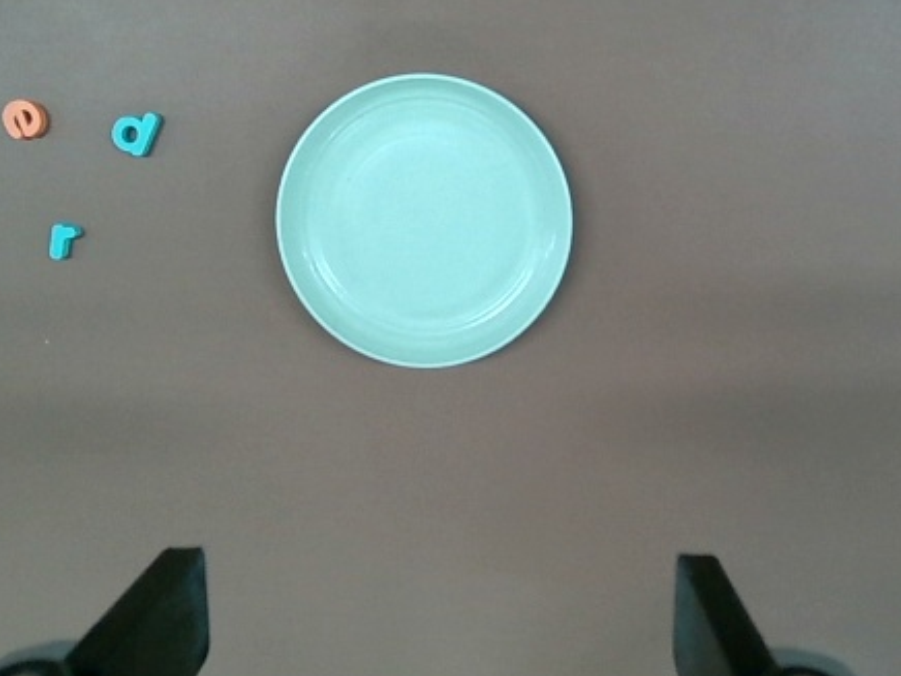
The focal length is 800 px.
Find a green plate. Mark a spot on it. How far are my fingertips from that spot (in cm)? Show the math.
Where the fingertips would meet: at (448, 571), depth ≈ 16.4 cm
Green plate: at (422, 218), depth ≈ 55.9 cm
Forward = object depth - fingertip depth = 55.9 - 16.4 = 39.5 cm
Right of the fingertips ≈ -4.4 cm
Down from the fingertips ≈ -10.3 cm
Total distance = sqrt(forward^2 + right^2 + down^2) = sqrt(39.5^2 + (-4.4)^2 + (-10.3)^2) = 41.1 cm
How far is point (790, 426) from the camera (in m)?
0.594
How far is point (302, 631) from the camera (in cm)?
62.1
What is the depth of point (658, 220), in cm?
56.5
